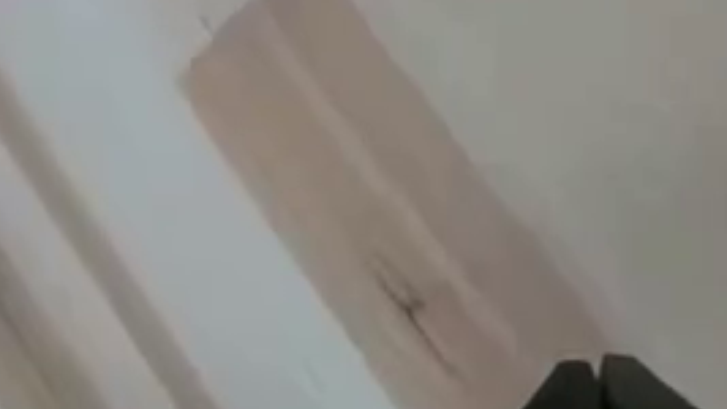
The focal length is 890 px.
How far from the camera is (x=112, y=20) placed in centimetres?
17.4

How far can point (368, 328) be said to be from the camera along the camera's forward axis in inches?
6.10

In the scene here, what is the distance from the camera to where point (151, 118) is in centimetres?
17.3

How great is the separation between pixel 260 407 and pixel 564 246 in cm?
7.0

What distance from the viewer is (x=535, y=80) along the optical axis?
0.432 feet

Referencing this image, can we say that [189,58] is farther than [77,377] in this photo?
No

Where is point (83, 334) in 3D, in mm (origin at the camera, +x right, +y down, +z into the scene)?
(-57, 27, 193)

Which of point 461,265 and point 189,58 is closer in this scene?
point 461,265

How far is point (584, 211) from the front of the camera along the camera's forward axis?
131 mm

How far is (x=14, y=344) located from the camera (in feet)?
0.671

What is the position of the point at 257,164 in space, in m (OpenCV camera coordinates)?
(-0.018, -0.007, 0.162)

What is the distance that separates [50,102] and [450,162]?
0.287 feet

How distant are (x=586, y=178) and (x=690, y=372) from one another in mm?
33

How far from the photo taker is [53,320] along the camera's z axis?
0.196 meters

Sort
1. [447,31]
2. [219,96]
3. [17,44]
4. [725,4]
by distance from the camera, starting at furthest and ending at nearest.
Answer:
[17,44]
[219,96]
[447,31]
[725,4]

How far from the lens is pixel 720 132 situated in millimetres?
118

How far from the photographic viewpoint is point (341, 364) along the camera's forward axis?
0.521 feet

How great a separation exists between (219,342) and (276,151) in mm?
40

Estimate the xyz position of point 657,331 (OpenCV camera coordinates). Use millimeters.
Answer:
(44, 19, 127)

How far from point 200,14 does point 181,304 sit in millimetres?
54

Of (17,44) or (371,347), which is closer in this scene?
(371,347)

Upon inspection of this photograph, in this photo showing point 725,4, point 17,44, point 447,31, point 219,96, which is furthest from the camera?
point 17,44
